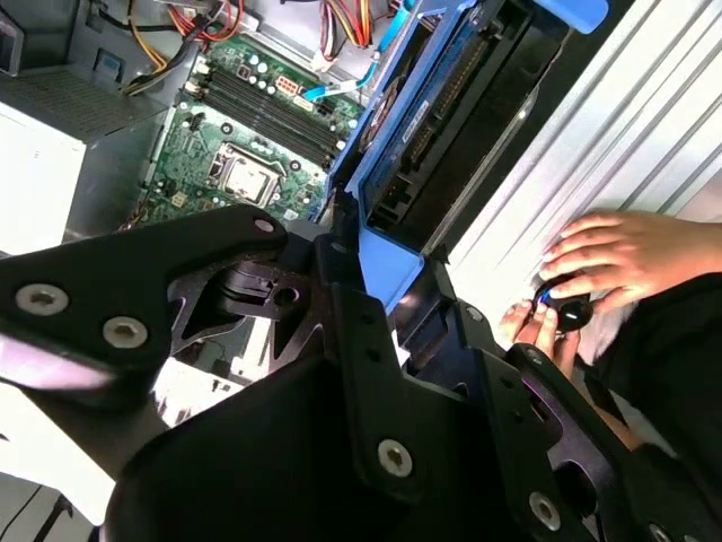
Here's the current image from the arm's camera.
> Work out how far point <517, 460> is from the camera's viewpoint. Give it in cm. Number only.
7.6
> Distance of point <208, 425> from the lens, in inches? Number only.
2.5
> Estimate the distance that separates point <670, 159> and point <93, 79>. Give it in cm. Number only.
57.1
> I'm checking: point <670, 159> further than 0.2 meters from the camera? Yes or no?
Yes
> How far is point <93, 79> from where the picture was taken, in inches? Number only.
15.7
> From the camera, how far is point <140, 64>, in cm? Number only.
41.5
